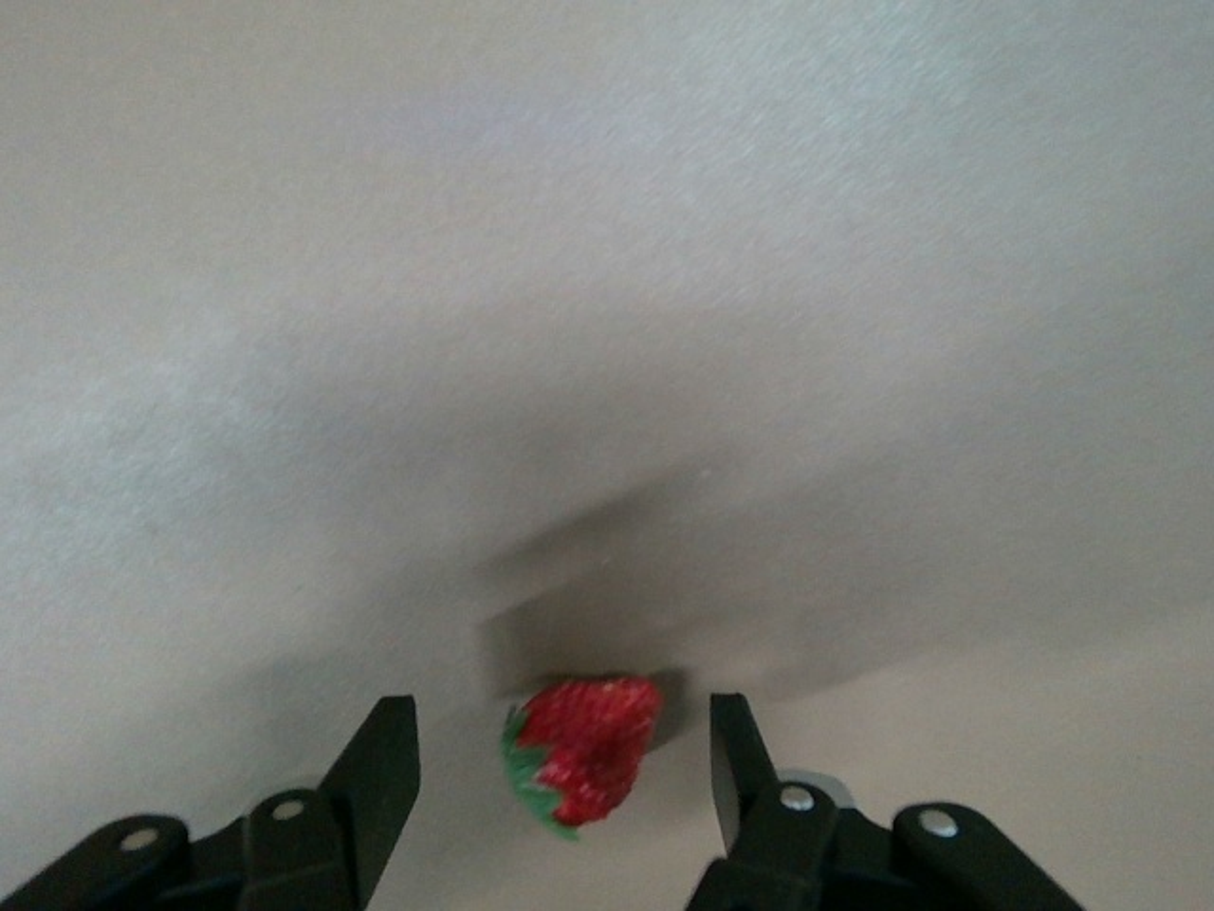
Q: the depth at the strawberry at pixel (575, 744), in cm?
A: Roughly 15.4 centimetres from the viewpoint.
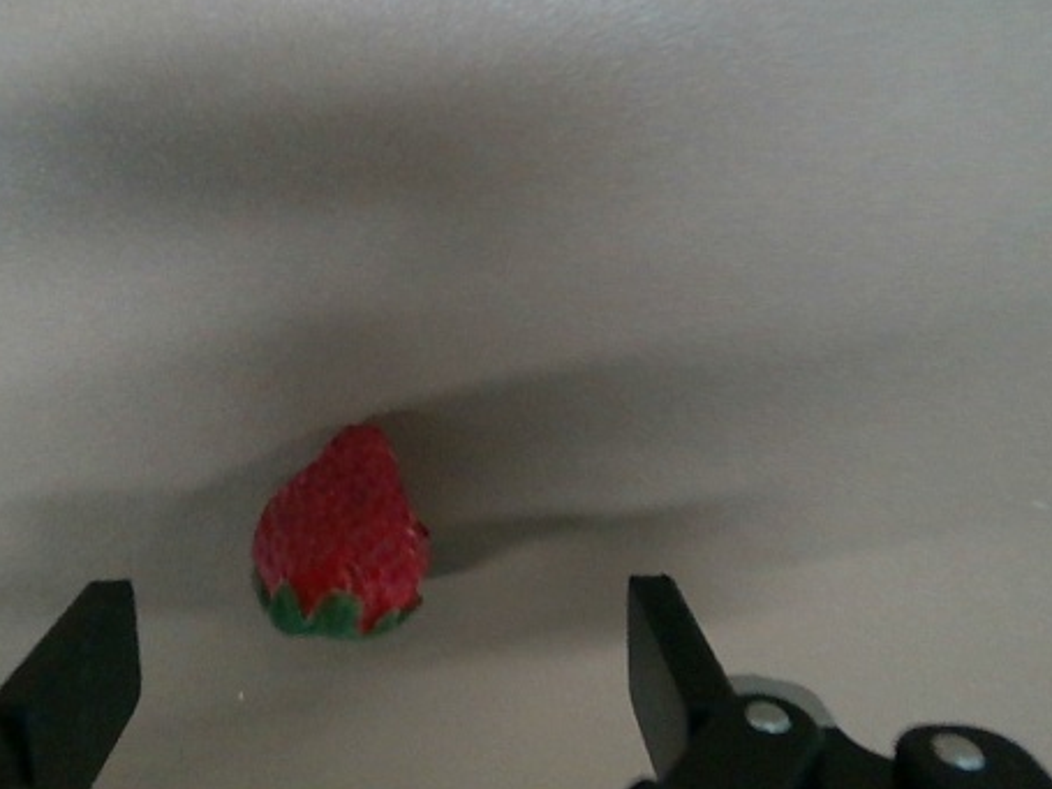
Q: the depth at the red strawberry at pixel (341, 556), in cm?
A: Roughly 15.9 centimetres from the viewpoint.
